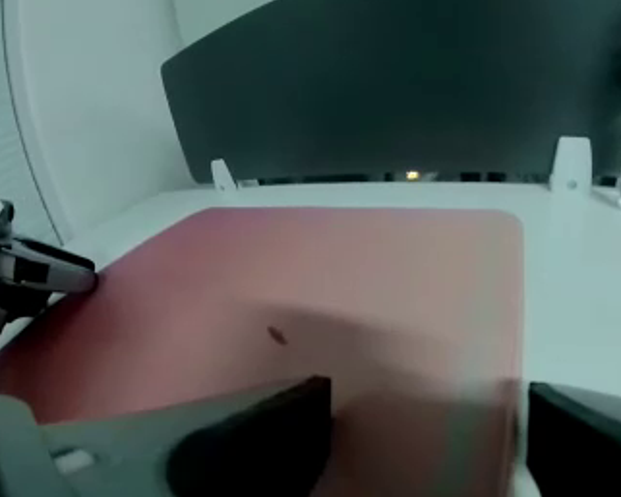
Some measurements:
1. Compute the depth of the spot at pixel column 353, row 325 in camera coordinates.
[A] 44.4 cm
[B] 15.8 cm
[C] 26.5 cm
B
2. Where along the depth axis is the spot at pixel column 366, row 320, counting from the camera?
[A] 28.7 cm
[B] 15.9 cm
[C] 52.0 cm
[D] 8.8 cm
B
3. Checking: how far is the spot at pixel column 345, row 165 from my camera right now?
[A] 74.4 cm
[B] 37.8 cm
B
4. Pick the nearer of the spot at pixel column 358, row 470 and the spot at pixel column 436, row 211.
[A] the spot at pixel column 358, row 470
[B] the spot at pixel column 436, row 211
A
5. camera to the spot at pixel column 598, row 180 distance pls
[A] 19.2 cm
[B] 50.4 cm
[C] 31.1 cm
A
